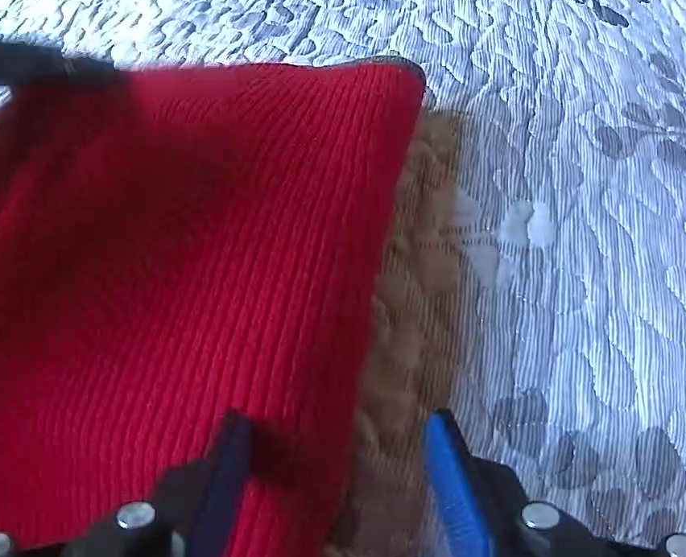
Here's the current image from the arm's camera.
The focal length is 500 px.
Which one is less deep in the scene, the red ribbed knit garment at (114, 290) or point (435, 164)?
The red ribbed knit garment at (114, 290).
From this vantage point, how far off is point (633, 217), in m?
0.205m.
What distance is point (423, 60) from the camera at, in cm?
26.7cm.
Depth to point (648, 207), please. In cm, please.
20.7cm.
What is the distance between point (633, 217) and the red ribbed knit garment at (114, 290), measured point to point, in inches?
8.8in.
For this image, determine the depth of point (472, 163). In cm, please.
22.7cm.
